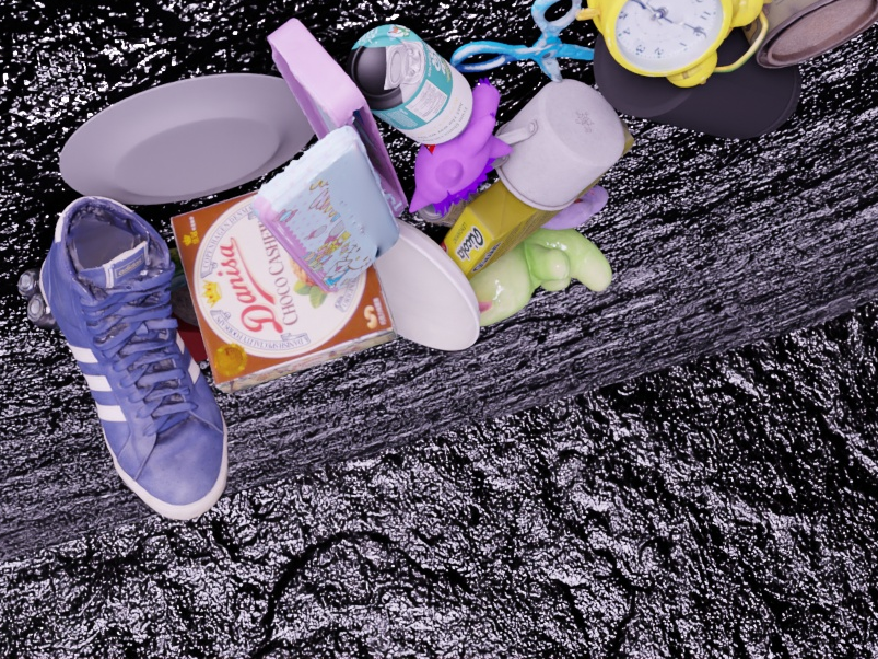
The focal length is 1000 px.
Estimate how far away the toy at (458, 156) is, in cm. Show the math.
Edges: (497, 108), (409, 206)
Actual size ≈ 9.5 cm
Size in pixels = √((497 − 409)² + (206 − 108)²) = 132 px
Depth = focal length × actual size ÷ size in pixels = 1000 × 9.5 ÷ 132 = 72.0 cm
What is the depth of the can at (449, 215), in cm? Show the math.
Edges: (416, 213), (466, 208)
Actual size ≈ 4.7 cm
Size in pixels = √((466 − 416)² + (213 − 208)²) = 50 px
Depth = focal length × actual size ÷ size in pixels = 1000 × 4.7 ÷ 50 = 94.0 cm
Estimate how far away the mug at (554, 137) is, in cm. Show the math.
Edges: (509, 191), (606, 100)
Actual size ≈ 10.3 cm
Size in pixels = √((606 − 509)² + (191 − 100)²) = 133 px
Depth = focal length × actual size ÷ size in pixels = 1000 × 10.3 ÷ 133 = 77.4 cm
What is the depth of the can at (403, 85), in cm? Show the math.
Edges: (355, 42), (461, 133)
Actual size ≈ 9.0 cm
Size in pixels = √((461 − 355)² + (133 − 42)²) = 140 px
Depth = focal length × actual size ÷ size in pixels = 1000 × 9.0 ÷ 140 = 64.3 cm
